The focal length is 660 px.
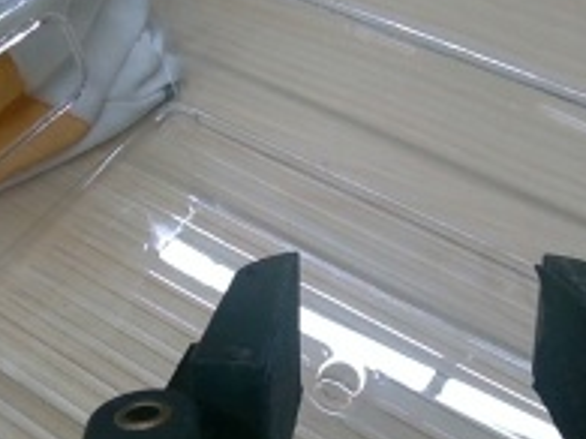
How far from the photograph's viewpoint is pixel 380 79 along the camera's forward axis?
0.291 meters

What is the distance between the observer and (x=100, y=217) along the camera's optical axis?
0.255 m

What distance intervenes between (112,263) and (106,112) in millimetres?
65

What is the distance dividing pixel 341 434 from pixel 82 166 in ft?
0.493

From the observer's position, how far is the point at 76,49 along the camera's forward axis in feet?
0.813

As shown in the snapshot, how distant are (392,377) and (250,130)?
123 mm

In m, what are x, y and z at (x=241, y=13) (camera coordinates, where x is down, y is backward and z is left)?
(-0.098, -0.325, 0.023)

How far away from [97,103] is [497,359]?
178 mm

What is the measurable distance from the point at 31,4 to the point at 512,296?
7.18 inches

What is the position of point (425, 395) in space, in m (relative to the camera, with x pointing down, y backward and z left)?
(0.056, -0.201, -0.042)

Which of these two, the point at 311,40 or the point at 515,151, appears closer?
the point at 515,151

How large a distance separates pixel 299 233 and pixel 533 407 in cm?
10.2

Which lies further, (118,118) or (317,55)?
(317,55)

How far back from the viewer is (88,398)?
210 millimetres

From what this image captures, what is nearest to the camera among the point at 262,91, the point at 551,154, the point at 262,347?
the point at 262,347

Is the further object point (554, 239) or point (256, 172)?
point (256, 172)

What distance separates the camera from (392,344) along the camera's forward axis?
0.213 metres

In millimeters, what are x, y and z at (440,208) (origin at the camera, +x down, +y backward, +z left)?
(-4, -245, -56)

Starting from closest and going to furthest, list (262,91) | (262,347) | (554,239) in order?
1. (262,347)
2. (554,239)
3. (262,91)

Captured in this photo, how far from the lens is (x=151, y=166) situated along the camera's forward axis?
0.268 m

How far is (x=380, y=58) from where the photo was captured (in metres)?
0.299

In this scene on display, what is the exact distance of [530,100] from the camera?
0.909 ft

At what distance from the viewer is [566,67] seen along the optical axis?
0.946 ft
